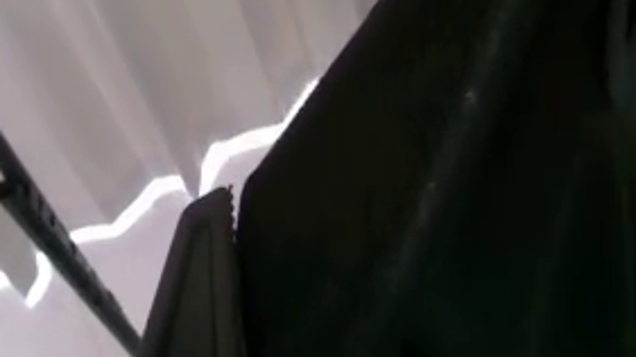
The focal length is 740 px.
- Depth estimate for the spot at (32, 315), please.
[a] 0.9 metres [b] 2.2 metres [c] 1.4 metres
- c
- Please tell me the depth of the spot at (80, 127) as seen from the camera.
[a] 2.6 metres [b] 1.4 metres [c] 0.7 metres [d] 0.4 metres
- b
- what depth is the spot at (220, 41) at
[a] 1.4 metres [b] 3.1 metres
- a
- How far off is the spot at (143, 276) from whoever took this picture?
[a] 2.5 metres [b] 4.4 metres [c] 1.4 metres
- c
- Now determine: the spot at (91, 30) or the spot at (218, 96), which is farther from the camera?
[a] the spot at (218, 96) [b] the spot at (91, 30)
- a
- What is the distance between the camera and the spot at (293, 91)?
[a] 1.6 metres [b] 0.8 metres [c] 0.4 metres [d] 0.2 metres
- a
